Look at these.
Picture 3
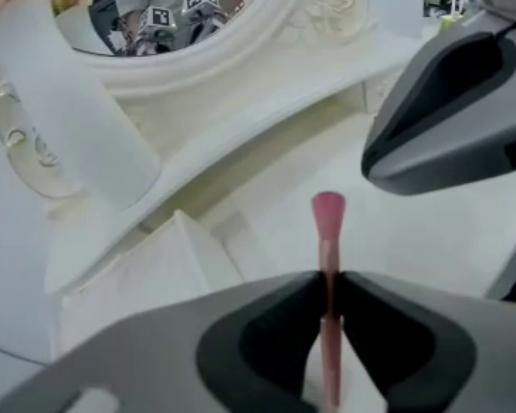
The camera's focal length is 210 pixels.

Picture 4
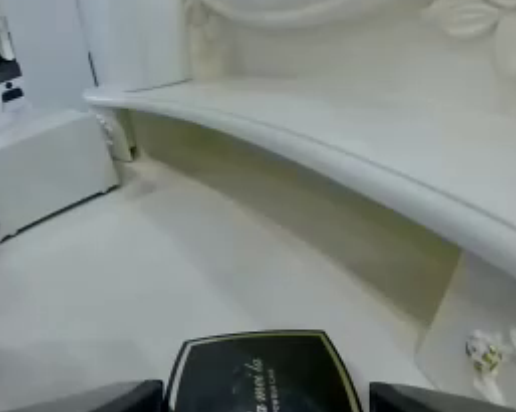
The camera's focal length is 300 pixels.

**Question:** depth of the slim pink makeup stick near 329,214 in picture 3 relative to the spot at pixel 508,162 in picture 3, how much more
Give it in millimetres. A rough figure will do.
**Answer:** 75 mm

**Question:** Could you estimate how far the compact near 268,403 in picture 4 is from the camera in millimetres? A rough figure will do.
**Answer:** 89 mm

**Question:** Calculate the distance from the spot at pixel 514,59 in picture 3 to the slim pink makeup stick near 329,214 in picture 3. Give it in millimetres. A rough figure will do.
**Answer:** 115 mm

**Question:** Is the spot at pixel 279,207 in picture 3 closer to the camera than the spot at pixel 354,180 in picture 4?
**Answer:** No

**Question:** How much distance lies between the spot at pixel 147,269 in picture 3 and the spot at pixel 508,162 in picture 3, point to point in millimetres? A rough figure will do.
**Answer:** 271 mm

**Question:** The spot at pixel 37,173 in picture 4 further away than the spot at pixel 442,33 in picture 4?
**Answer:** Yes

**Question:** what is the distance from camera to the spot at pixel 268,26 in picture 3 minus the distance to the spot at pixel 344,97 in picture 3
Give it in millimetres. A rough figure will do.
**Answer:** -83 mm

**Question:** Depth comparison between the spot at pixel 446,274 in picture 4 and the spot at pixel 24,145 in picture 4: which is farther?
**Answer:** The spot at pixel 24,145 in picture 4

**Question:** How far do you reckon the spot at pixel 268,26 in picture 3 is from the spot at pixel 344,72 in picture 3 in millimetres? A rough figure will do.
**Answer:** 136 mm

